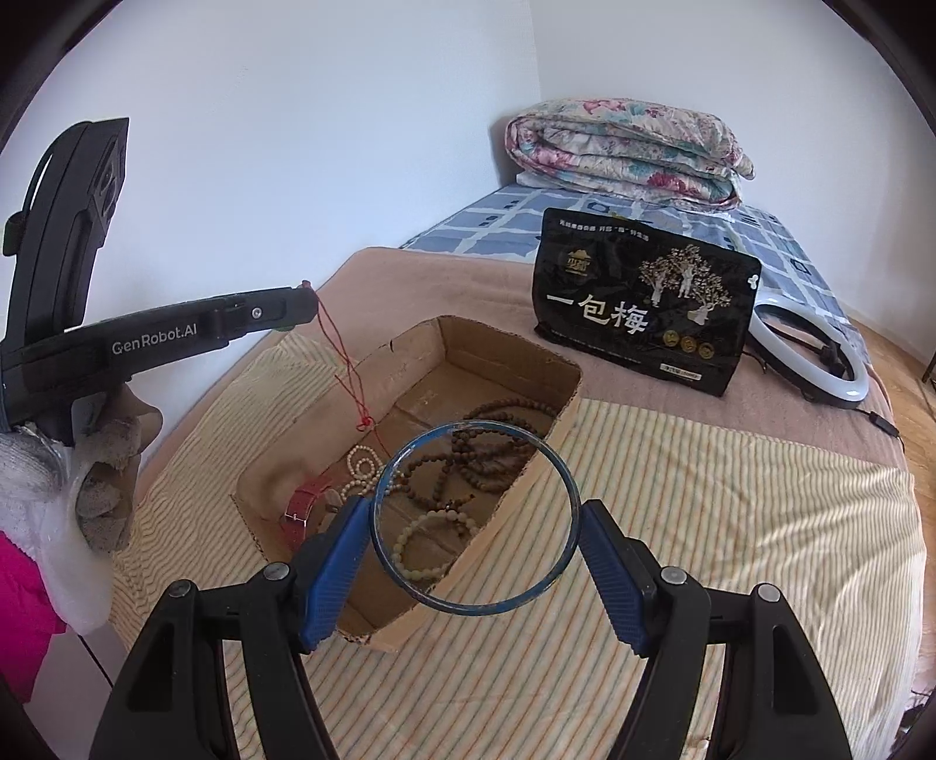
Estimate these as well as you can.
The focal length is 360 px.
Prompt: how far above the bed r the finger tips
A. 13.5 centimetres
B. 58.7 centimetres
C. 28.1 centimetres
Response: A

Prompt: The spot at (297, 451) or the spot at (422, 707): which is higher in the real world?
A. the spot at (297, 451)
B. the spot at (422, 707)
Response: A

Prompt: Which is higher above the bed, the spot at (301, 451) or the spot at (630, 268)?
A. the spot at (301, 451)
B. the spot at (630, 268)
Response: B

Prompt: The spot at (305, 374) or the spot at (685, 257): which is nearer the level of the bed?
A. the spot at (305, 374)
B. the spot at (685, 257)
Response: A

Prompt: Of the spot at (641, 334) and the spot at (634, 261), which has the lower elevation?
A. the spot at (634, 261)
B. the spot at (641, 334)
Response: B

